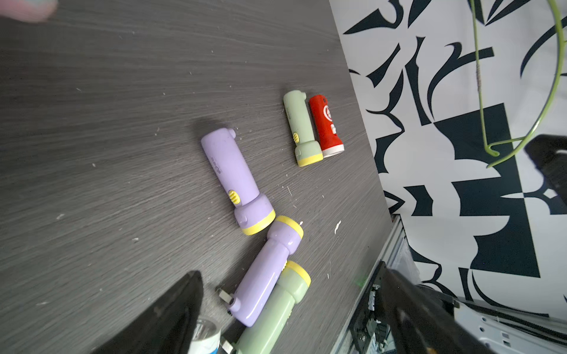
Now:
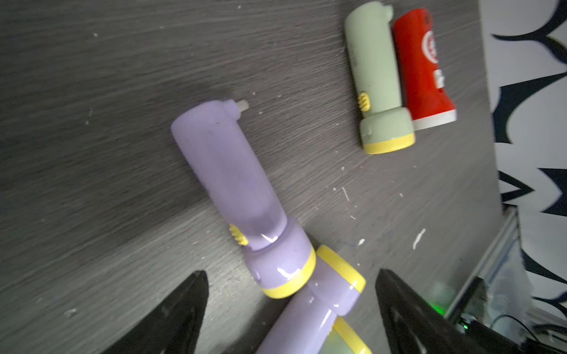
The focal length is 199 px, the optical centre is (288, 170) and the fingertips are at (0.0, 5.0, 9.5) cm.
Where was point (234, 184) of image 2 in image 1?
[232, 168]
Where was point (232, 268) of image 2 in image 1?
[225, 227]
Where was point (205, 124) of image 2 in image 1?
[221, 137]
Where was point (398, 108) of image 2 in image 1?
[313, 141]
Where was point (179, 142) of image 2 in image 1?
[204, 147]
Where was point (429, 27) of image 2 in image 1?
[326, 103]
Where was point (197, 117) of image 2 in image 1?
[216, 134]
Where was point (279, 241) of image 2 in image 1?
[255, 199]
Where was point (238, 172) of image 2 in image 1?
[235, 162]
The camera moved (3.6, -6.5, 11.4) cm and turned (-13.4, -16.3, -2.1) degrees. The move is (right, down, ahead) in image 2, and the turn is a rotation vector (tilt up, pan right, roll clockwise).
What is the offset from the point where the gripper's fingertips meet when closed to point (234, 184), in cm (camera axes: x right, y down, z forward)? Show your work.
Match in image 1: (232, 168)
Lens distortion: small
Without the rotation = (232, 168) rotated by (13.4, 16.3, 2.1) degrees = (290, 120)
Shift in y = 120 - 184 = -64 px
Pixels from centre = 120 - 170 = -50 px
Depth = (focal length · move down - pixels from centre · move ahead) / shift = (199 · (-6.5) - (-50) · 11.4) / (-64) = (-1293.5 - (-570)) / (-64) = -723.5 / (-64) = 11.3 cm
Right of the camera = (x - centre x) · depth / focal length = (234 - 288) · 11.3 / 199 = -3.1 cm
Down from the camera = (y - centre y) · depth / focal length = (184 - 170) · 11.3 / 199 = 0.8 cm
From the fingertips = (right, down, depth) - fingertips = (-3.1, 0.8, 11.3) - (0.0, 5.0, 9.5) = (-3.1, -4.2, 1.8) cm
Would closing now pinch that exact spot? no
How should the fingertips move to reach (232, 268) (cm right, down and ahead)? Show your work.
Match in image 1: (225, 227)
Lens distortion: small
Without the rotation = (225, 227) rotated by (13.4, 16.3, 2.1) degrees = (284, 176)
Shift in y = 176 - 268 = -92 px
Pixels from centre = 176 - 170 = 6 px
Depth = (focal length · move down - pixels from centre · move ahead) / shift = (199 · (-6.5) - 6 · 11.4) / (-92) = (-1293.5 - 68.4) / (-92) = -1361.9 / (-92) = 14.8 cm
Right of the camera ≈ -4.2 cm
Down from the camera ≈ 6.9 cm
From the fingertips = (right, down, depth) - fingertips = (-4.2, 6.9, 14.8) - (0.0, 5.0, 9.5) = (-4.2, 1.9, 5.3) cm
Would closing now pinch that exact spot? no
